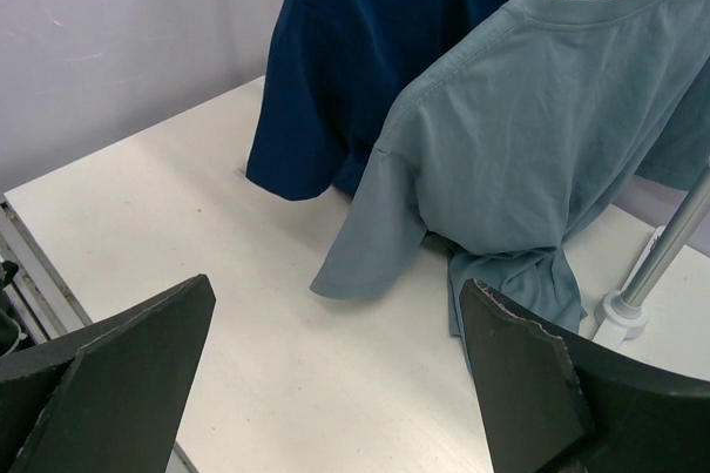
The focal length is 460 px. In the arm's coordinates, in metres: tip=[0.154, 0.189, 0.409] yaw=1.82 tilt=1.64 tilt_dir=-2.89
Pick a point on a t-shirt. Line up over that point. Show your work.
T-shirt: at (365, 55)
Going straight down, the gripper lands: below the image
Error right in the image ≈ 0.014 m
Error up in the image ≈ 0.320 m
Image right, in the arm's axes = (cos(yaw), sin(yaw)) = (cos(1.82), sin(1.82)) = (-0.247, 0.969)
Image up, in the arm's axes = (-sin(yaw), cos(yaw)) = (-0.969, -0.247)
Move = error right × image right + error up × image up = 0.014 × (-0.247, 0.969) + 0.320 × (-0.969, -0.247) = (-0.314, -0.065) m
New position = tip + move = (0.154, 0.189) + (-0.314, -0.065) = (-0.160, 0.124) m
Distance to move = √((-0.314)² + (-0.065)²) = 0.321 m
Lined up to begin with (within 0.02 m)? 0.321 ≥ 0.02, so no
